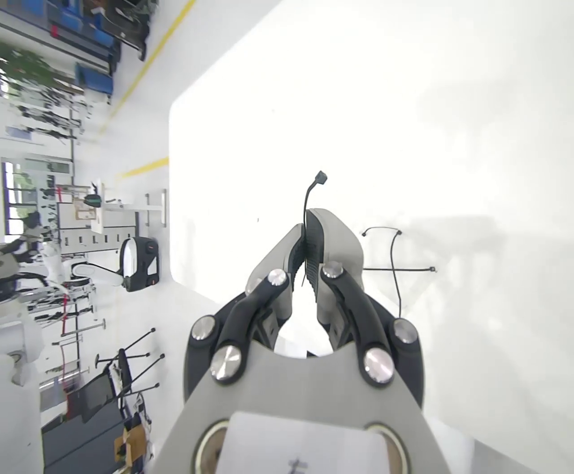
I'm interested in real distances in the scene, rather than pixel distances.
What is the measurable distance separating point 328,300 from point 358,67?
30.0 centimetres

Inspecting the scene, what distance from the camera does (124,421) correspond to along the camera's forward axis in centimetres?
305.7

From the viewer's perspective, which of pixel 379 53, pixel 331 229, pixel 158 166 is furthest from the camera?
pixel 158 166

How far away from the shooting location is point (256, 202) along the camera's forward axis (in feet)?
1.32

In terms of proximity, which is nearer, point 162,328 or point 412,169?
point 412,169

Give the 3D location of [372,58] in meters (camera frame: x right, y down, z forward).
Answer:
(0.086, -0.204, 0.249)

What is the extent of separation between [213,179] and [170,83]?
2763mm

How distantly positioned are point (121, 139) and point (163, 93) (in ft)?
6.05

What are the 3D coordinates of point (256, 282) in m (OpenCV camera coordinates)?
(-0.021, 0.027, 0.087)

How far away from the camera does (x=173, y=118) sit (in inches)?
25.24

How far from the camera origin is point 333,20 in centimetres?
28.1

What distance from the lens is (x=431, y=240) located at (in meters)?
0.22

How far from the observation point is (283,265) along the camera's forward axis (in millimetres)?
97

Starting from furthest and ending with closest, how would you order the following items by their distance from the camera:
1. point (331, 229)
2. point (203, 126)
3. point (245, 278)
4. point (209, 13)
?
point (209, 13), point (203, 126), point (245, 278), point (331, 229)

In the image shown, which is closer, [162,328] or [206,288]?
[206,288]

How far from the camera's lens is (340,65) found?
0.910ft

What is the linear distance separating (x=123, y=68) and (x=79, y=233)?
289.6 cm

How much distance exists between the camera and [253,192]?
0.41 meters

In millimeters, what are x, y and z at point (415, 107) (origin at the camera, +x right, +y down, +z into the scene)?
(124, -128, 222)

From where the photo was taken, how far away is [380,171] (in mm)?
249

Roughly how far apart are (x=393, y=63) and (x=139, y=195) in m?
3.99

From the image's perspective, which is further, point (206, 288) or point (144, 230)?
point (144, 230)

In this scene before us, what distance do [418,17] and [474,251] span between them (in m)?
0.26
